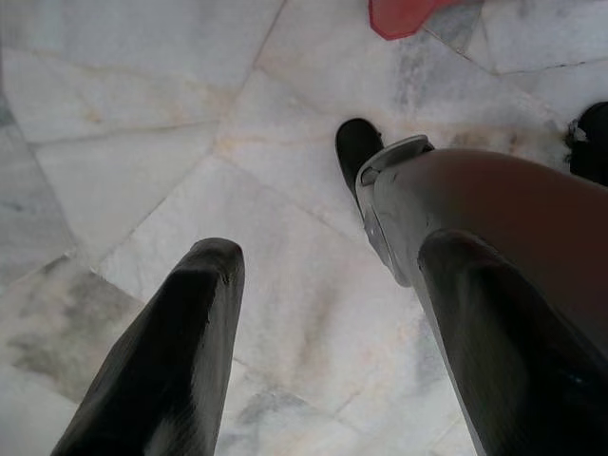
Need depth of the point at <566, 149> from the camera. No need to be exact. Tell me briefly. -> The point at <566, 149> appears at a camera distance of 0.58 m.
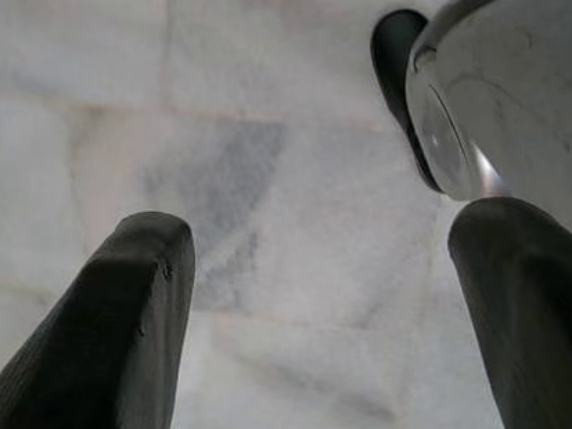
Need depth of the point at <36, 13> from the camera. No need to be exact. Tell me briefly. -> The point at <36, 13> appears at a camera distance of 0.59 m.
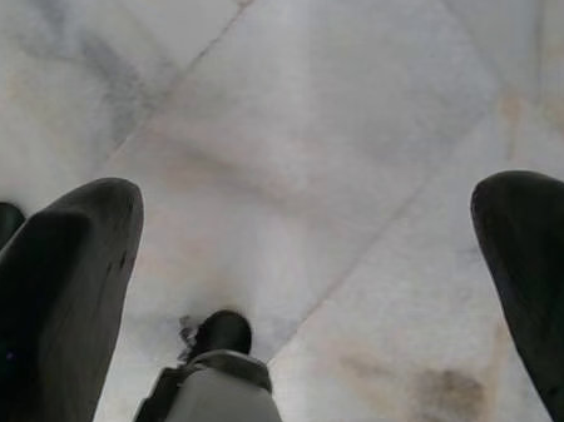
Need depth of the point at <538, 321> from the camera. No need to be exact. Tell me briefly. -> The point at <538, 321> appears at a camera distance of 0.08 m.
